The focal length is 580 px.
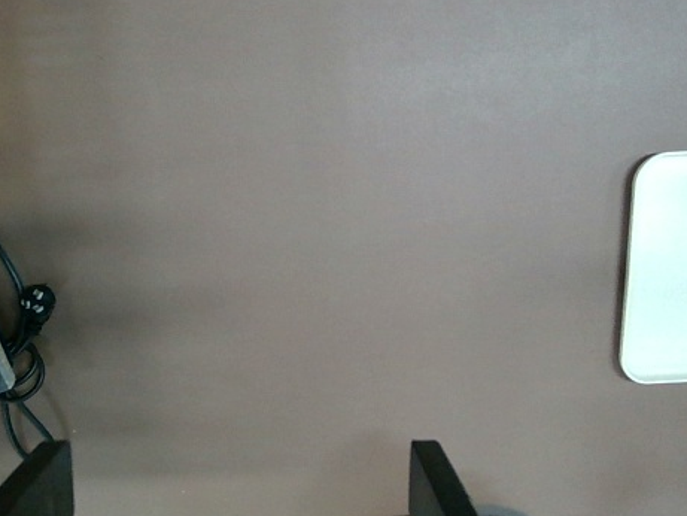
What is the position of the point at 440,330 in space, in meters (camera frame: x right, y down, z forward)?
(0.106, 0.080, 0.652)

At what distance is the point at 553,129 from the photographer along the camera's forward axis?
608 mm

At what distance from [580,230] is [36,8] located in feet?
1.98

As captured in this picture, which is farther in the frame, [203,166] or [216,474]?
[216,474]

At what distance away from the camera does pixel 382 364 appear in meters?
0.66

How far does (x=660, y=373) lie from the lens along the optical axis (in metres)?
0.68

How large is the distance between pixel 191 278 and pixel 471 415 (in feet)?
1.16

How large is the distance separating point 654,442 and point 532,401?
15.9 cm

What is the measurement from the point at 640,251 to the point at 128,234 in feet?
1.80

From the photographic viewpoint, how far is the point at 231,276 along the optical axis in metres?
0.61

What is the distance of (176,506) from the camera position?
67.1 cm

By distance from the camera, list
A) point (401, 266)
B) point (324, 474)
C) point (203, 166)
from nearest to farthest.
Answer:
point (203, 166) → point (401, 266) → point (324, 474)

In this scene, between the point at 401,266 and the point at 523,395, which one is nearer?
the point at 401,266

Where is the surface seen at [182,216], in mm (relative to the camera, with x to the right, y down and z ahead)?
(-169, -43, 594)

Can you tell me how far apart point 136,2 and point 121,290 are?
29.4 cm

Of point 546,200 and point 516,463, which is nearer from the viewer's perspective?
point 546,200

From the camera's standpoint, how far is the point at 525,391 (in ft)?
2.23

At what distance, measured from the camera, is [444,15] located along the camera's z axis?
574 mm

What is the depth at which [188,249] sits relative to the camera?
0.60 metres

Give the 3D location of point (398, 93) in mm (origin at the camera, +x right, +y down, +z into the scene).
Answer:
(55, -167, 586)

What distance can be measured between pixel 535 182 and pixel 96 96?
0.46 meters

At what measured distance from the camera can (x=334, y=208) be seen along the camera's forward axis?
607 millimetres

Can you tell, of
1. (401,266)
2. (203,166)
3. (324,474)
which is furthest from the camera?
(324,474)
